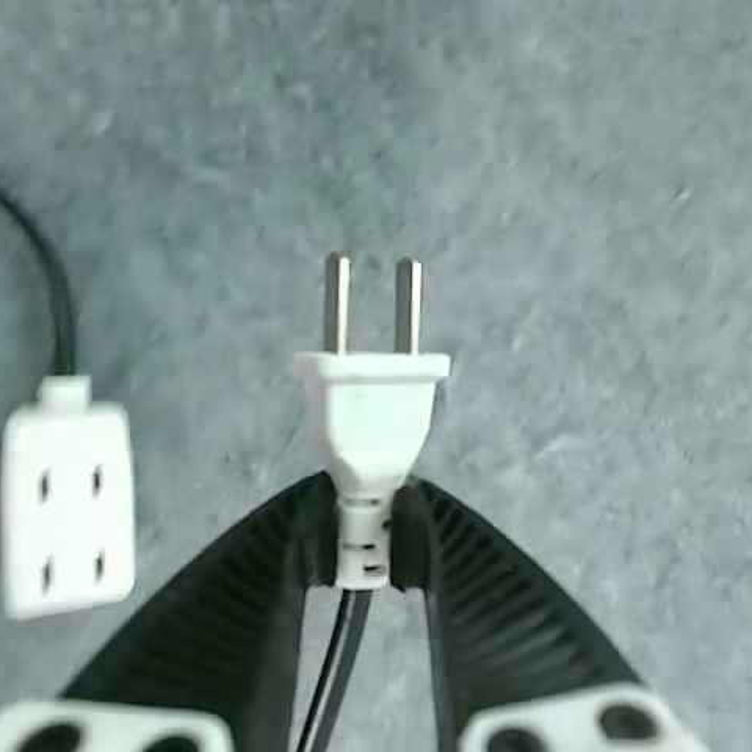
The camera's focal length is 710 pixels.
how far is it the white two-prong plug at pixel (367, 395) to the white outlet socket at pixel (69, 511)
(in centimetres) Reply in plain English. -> The Euclidean distance from the white two-prong plug to the white outlet socket measures 11.6 cm.
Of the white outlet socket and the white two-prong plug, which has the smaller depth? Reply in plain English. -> Checking the white outlet socket against the white two-prong plug, the one with less depth is the white two-prong plug.
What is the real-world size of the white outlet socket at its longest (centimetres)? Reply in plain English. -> The physical length of the white outlet socket comes to roughly 6.4 cm.
